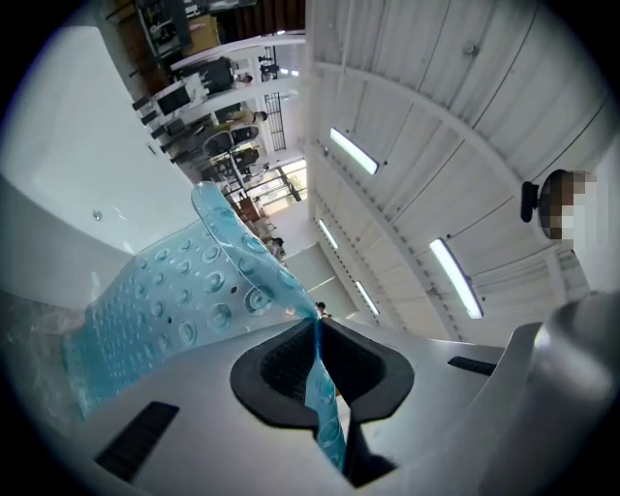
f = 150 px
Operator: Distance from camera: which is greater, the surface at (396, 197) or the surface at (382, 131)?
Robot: the surface at (396, 197)
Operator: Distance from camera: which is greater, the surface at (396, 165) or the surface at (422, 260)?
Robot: the surface at (422, 260)
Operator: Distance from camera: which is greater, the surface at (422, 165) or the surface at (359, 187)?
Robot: the surface at (359, 187)
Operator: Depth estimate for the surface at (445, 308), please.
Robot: 1.92 meters
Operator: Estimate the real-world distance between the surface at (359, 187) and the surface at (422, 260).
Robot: 1.77 meters
